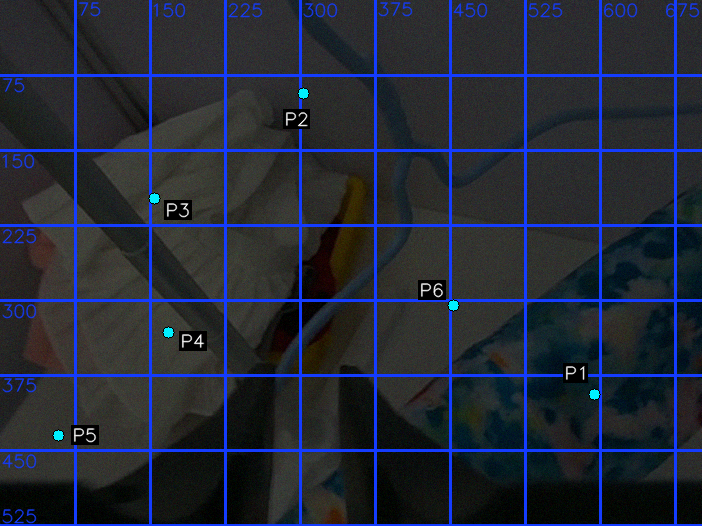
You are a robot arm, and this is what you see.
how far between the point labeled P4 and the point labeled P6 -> 0.297 meters.
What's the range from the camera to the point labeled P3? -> 0.619 meters.
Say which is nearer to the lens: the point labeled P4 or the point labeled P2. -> The point labeled P4.
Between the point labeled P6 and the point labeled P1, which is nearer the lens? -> The point labeled P1.
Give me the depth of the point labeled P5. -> 0.720 meters.
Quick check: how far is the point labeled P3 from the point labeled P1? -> 0.493 meters.
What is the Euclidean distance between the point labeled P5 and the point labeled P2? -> 0.502 meters.
